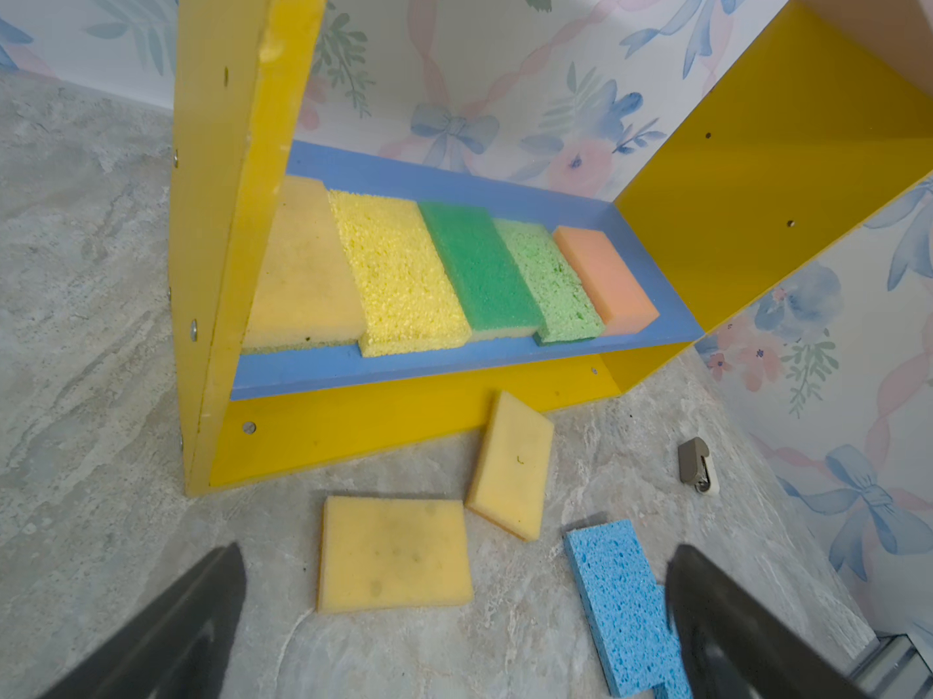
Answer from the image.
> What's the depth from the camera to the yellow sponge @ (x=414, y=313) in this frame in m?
0.280 m
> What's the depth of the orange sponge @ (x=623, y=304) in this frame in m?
0.385 m
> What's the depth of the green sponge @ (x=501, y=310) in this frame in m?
0.316 m
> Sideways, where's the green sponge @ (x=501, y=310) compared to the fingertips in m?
right by 0.037 m
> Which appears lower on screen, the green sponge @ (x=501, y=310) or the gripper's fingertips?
the gripper's fingertips
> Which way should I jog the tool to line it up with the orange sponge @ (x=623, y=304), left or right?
right
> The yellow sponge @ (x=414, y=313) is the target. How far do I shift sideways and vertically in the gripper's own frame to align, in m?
left by 0.022 m and down by 0.036 m
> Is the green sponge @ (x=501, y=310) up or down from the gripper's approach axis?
down
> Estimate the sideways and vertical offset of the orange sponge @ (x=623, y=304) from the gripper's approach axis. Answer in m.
right by 0.153 m and down by 0.076 m
